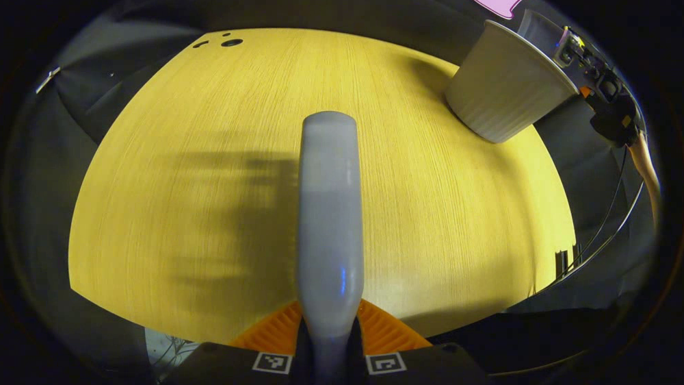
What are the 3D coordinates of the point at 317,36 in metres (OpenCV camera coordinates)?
(-0.049, -0.407, 0.380)

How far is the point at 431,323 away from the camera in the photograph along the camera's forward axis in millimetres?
181

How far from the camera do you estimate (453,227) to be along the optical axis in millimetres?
231

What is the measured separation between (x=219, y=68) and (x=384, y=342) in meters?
0.44

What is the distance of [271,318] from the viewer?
10.1 centimetres

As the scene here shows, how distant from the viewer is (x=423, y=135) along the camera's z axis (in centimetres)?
28.5

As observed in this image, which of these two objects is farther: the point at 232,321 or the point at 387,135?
the point at 387,135

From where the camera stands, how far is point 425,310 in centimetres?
18.6

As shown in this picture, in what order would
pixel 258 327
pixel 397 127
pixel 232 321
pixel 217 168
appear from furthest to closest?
pixel 397 127 → pixel 217 168 → pixel 232 321 → pixel 258 327

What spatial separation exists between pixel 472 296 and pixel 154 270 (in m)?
0.35

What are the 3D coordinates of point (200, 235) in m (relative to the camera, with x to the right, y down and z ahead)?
(-0.133, 0.045, 0.171)

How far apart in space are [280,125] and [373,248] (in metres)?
0.18

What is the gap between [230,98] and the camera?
0.802ft

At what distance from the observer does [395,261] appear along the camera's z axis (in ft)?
0.66

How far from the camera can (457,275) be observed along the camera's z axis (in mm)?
209

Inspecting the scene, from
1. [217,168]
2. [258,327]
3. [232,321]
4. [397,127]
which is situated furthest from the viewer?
[397,127]

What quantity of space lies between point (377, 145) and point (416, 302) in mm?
205

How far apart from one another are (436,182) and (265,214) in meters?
0.20

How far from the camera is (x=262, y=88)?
0.861 ft

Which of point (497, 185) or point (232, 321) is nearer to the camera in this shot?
point (232, 321)

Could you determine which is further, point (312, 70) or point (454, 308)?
point (312, 70)

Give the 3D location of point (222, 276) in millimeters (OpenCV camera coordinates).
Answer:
(-106, 84, 161)
